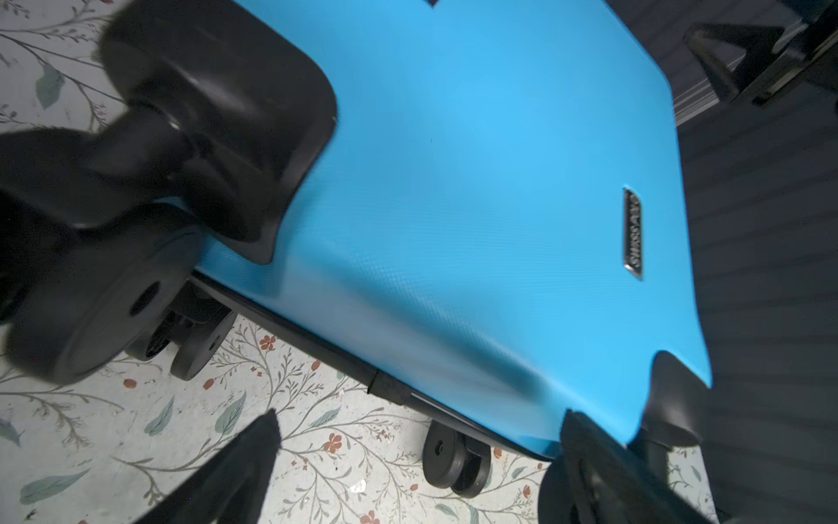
- Nudging the caster wheel @ <207, 333> so it sits further from the image's vertical centre line means moving it which way, left or right?
= left
- Turn the image a quarter turn anticlockwise: which of the caster wheel @ <207, 333> or the black wheel @ <443, 452> is then nearer the left-hand edge?
= the caster wheel
- Suppose a detector swapped the horizontal pixel positions of the black wheel @ <443, 452> and the caster wheel @ <207, 333>, with x growing rightward. Would the x-value it gives the caster wheel @ <207, 333> be too small or too large?
= too large
